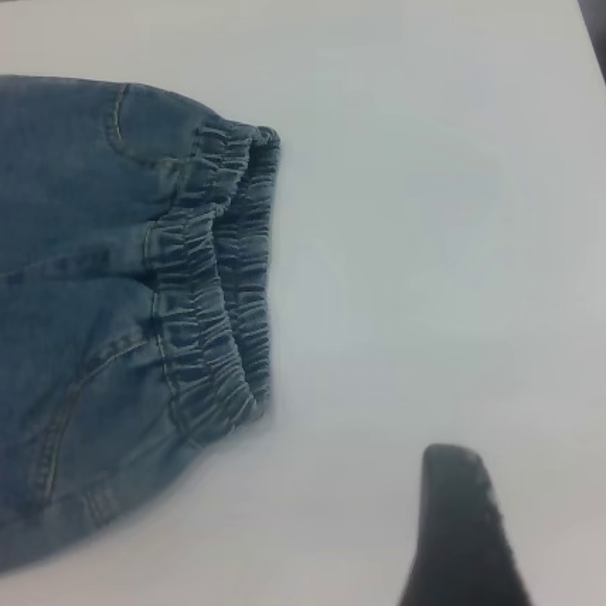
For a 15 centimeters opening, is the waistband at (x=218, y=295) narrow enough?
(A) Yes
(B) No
A
